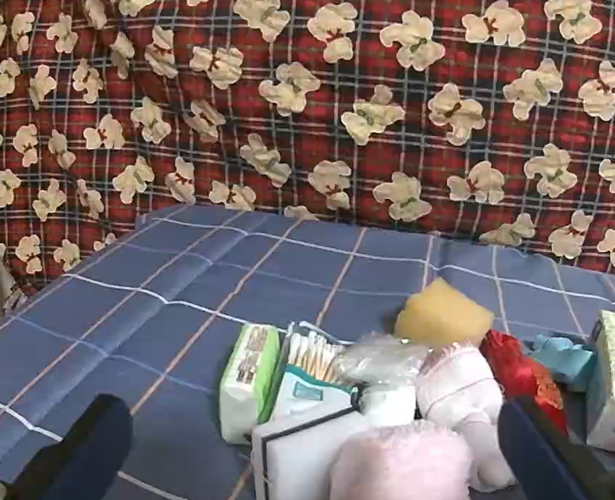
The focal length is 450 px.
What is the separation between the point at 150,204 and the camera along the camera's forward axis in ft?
2.275

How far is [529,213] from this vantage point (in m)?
0.535

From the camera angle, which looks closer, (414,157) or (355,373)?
(355,373)

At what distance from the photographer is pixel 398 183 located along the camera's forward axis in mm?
558

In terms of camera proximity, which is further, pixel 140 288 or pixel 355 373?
pixel 140 288

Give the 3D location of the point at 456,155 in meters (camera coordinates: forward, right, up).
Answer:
(0.522, 0.185, 0.120)

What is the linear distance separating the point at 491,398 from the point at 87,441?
23.4cm

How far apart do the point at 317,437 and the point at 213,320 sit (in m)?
0.202

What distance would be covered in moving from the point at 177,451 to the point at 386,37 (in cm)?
47.4

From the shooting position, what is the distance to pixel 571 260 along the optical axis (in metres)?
0.553

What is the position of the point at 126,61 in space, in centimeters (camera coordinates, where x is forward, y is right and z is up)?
(58.4, -27.2, 28.5)

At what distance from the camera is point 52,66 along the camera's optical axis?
0.619 metres

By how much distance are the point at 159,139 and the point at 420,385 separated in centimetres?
54.3

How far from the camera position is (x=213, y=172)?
0.642 meters

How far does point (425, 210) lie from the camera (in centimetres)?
56.8

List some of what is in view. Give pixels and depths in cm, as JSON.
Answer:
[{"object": "white sponge block", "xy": [290, 462], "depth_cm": 19.0}, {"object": "red plaid quilt", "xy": [398, 17], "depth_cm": 46.8}, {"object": "green-and-white wipes pack", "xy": [247, 378], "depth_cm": 24.3}]

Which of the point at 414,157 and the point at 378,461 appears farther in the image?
the point at 414,157

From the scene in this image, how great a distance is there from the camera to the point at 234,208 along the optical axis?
65.9cm
